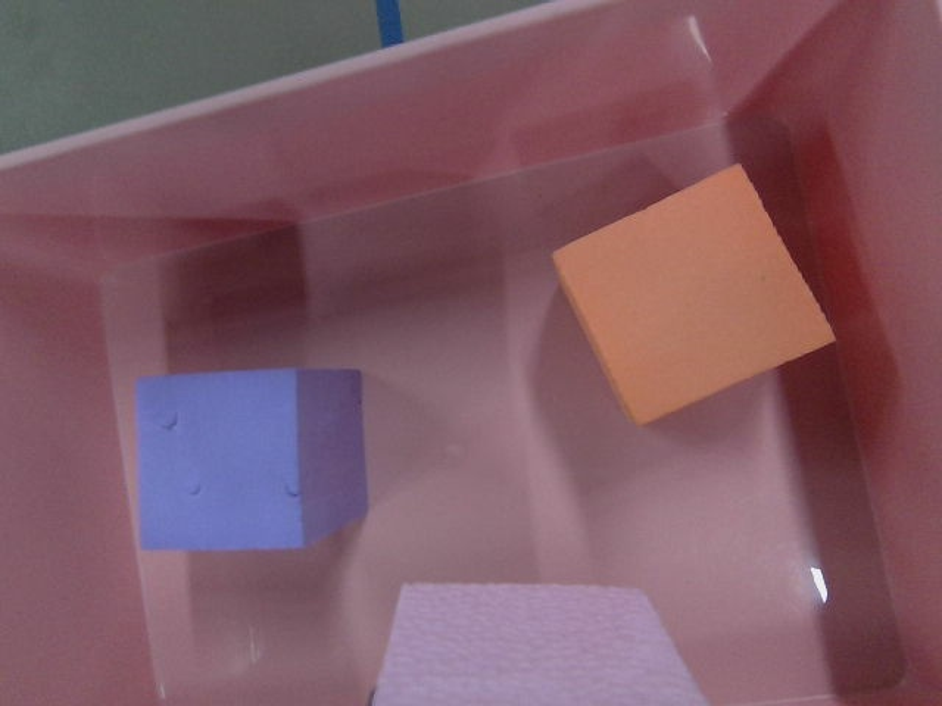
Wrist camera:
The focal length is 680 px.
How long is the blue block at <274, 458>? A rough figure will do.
83mm
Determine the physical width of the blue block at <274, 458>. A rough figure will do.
59mm
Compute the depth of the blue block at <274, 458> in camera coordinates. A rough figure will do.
227mm
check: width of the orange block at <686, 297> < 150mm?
yes
